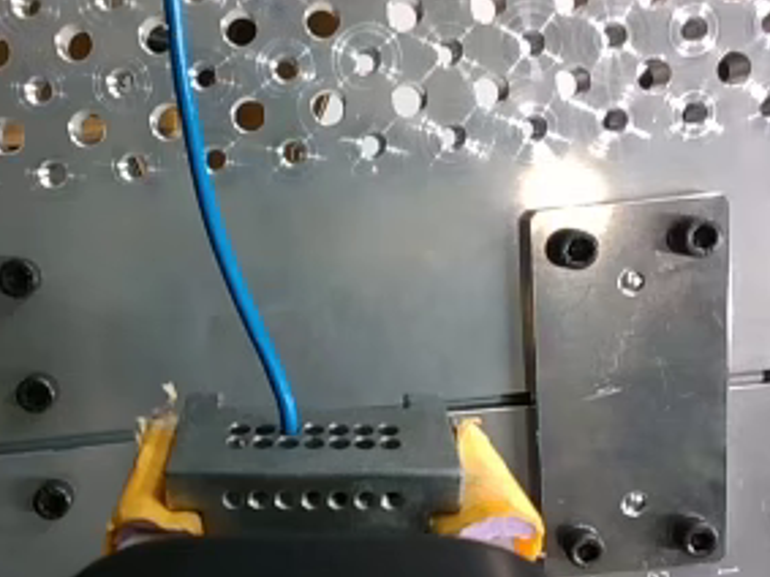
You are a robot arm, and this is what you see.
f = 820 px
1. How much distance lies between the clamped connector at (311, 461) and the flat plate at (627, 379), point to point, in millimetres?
approximately 133 millimetres
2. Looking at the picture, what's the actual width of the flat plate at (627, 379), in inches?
approximately 2.0 inches
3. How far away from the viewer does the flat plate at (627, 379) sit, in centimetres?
approximately 21.4 centimetres
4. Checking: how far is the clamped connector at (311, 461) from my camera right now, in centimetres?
approximately 11.2 centimetres
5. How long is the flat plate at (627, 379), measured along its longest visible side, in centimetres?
approximately 10.0 centimetres
